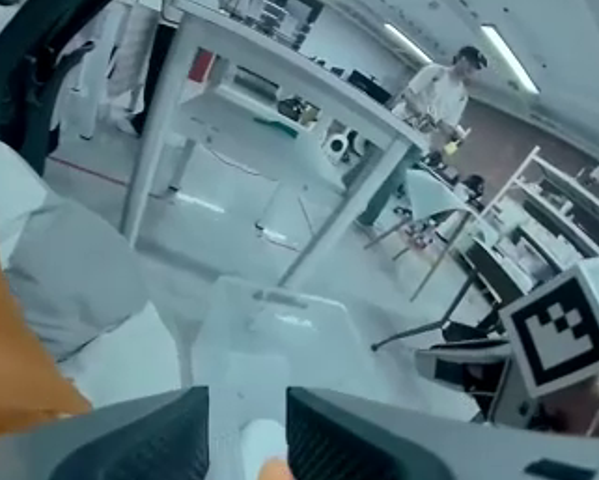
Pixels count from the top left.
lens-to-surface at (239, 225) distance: 1.5 m
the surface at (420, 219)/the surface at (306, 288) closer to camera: the surface at (306, 288)
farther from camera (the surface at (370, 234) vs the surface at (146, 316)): the surface at (370, 234)
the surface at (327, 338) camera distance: 0.9 m
